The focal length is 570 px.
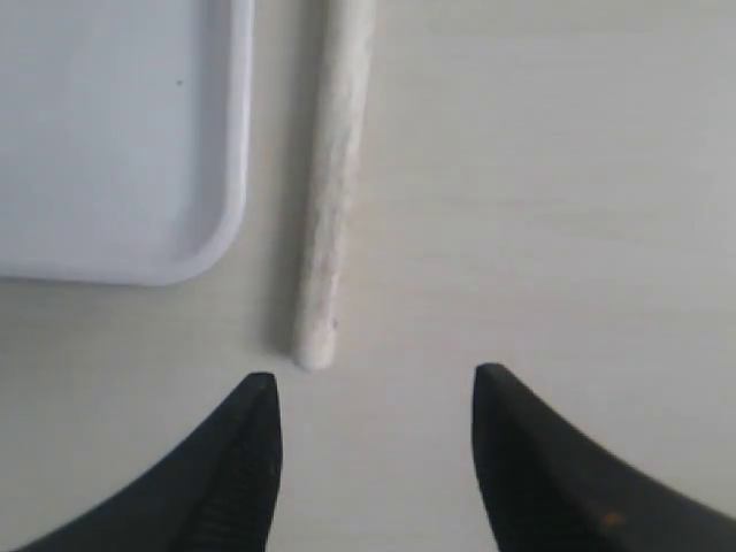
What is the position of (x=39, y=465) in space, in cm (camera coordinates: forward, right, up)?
(21.5, -12.3, -7.9)

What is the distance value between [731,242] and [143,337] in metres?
0.200

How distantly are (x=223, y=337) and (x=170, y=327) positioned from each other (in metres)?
0.019

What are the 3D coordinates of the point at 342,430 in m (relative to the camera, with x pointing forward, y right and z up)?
(0.206, -0.009, -0.064)

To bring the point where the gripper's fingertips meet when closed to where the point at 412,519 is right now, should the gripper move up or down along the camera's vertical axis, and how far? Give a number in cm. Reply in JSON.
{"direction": "down", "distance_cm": 6.5}

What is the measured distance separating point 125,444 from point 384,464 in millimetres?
96

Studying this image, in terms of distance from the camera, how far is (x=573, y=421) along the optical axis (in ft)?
0.659

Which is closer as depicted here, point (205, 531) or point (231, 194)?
point (205, 531)

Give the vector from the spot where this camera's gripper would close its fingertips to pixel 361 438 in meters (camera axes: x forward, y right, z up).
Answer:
(0.086, -0.003, -0.033)

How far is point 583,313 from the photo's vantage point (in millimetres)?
192

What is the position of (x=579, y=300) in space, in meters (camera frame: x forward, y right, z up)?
(0.191, 0.072, -0.016)

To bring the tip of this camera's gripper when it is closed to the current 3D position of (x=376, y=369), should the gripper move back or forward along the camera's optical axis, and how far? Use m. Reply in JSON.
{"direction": "forward", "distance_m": 0.080}

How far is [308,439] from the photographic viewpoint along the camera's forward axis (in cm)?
20.7

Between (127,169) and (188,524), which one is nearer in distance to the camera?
(188,524)

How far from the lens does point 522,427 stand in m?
0.090

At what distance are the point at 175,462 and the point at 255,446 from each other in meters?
0.017

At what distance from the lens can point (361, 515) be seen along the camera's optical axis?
0.213 meters

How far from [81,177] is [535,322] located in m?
0.159

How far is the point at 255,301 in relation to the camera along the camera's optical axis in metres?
0.197

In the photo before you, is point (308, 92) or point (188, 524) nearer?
point (188, 524)

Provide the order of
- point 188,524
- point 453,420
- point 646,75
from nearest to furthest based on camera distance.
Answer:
point 188,524 < point 646,75 < point 453,420

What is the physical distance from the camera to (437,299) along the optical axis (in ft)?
0.634

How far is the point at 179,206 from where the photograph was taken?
0.189 meters

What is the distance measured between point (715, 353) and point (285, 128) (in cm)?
16.2

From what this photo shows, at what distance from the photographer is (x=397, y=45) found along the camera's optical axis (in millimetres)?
176

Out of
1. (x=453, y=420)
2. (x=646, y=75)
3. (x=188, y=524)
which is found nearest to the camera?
(x=188, y=524)

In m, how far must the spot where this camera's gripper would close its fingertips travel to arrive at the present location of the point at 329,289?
0.078
